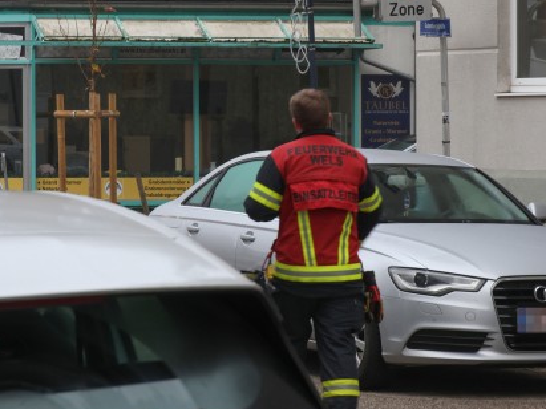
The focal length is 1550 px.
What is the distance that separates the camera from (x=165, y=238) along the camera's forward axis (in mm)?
3531

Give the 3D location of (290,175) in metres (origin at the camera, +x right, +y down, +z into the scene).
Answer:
(0.08, -0.13, 7.13)

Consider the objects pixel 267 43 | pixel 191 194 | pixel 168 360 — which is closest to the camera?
pixel 168 360

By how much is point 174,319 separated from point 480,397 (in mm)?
6481

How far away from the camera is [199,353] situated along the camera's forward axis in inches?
127

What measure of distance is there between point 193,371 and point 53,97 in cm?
2017

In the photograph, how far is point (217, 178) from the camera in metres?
11.1

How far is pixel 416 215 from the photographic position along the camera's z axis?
10.2 metres

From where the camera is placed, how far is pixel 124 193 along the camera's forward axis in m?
22.9

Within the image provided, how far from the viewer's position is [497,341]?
910 centimetres

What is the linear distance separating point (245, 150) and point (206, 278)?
66.0 ft

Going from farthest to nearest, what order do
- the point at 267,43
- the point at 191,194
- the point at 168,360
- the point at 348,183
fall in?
the point at 267,43, the point at 191,194, the point at 348,183, the point at 168,360

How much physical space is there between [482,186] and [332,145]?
379 cm

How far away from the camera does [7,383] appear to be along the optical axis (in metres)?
3.07

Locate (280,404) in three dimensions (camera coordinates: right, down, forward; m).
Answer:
(0.02, 0.41, 3.17)

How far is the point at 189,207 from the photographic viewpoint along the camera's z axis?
11.2 meters

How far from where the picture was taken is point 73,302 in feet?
9.92

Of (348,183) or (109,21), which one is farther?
(109,21)

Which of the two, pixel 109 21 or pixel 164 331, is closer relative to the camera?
pixel 164 331

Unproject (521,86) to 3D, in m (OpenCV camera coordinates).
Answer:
(2.56, -1.21, 15.96)

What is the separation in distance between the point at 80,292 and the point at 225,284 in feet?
1.14

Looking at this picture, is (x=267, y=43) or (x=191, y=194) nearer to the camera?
(x=191, y=194)

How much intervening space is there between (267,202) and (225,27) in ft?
52.7
